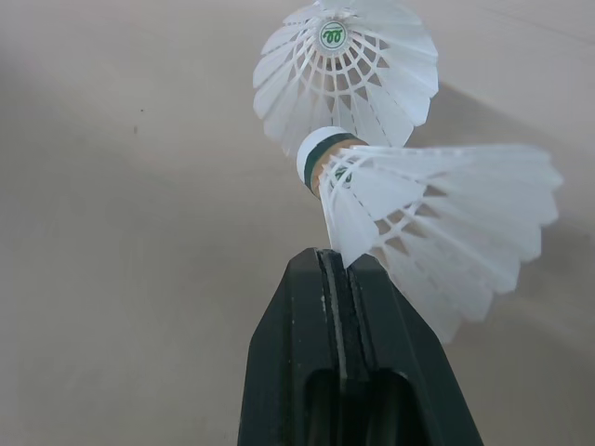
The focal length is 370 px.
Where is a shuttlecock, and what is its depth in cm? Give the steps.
Pixel: (350, 64)
Endpoints: (253, 83), (436, 66)
Size in pixels = √((436 - 253)² + (83 - 66)²) = 184 px
Physical size ≈ 7.7 cm
Depth = focal length × physical size / size in pixels = 370 × 7.7 / 184 = 15.5 cm
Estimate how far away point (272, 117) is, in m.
0.155
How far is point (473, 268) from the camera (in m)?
0.098
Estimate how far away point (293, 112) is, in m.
0.157
